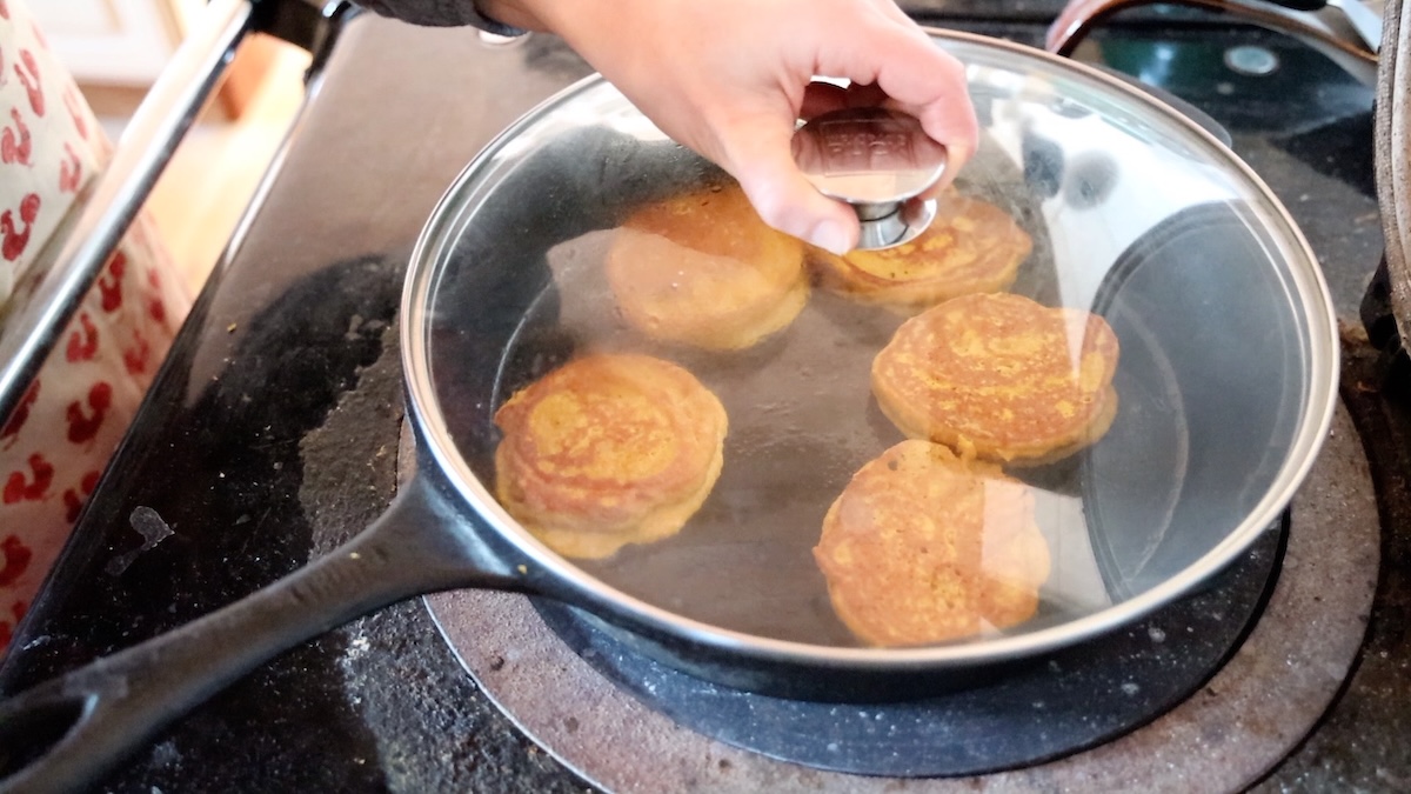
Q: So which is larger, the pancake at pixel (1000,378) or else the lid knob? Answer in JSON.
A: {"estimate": "pancake"}
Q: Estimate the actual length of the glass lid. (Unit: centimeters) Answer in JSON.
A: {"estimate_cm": 29.5}
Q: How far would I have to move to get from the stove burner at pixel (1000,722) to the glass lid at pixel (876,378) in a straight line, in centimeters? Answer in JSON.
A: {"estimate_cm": 11.5}
